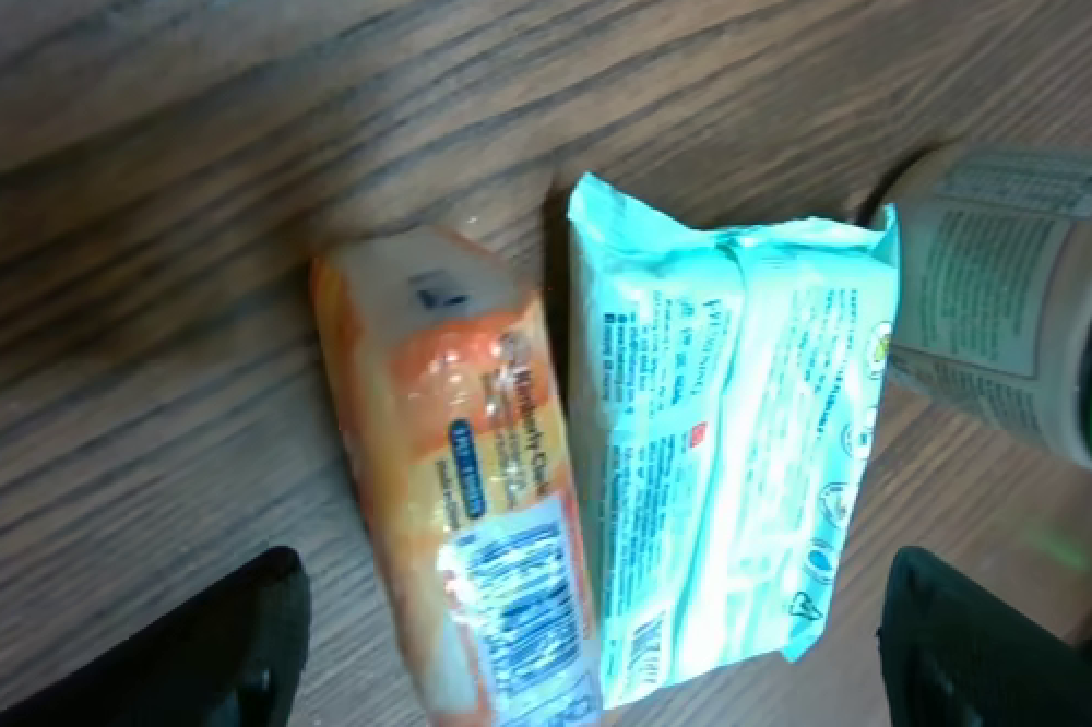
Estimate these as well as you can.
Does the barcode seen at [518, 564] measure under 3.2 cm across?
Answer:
Yes.
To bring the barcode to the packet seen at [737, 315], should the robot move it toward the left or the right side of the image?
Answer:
Right.
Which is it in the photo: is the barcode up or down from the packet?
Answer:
Down.
